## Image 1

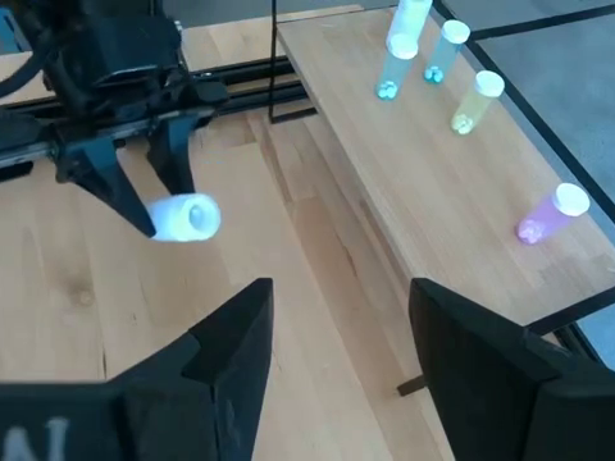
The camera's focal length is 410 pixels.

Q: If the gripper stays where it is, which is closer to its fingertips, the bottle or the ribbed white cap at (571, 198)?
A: the ribbed white cap
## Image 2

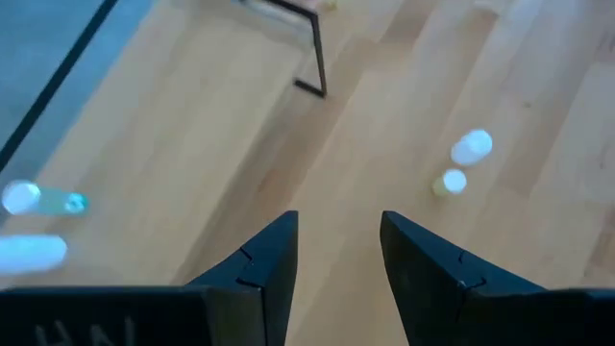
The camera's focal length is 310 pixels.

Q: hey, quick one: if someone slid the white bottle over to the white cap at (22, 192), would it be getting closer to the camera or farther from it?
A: closer
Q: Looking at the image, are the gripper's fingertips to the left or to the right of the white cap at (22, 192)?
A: right
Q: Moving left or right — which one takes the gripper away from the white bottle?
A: left
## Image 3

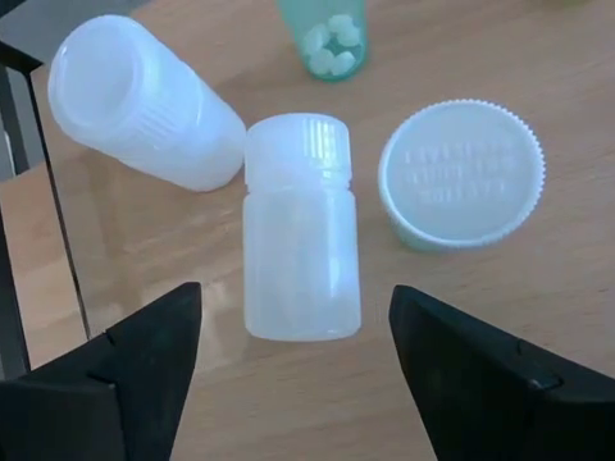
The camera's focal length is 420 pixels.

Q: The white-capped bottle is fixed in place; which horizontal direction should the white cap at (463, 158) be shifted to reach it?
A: left
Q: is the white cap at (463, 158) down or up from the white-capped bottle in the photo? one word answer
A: up
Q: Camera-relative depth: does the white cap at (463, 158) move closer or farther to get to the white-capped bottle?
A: farther
